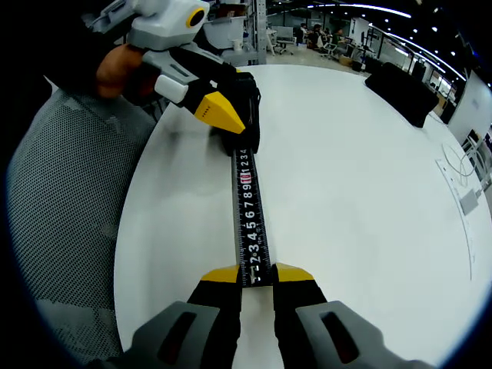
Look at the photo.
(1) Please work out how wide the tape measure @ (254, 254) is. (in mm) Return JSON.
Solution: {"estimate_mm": 24}
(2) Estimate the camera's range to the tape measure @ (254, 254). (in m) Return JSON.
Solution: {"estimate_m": 0.12}
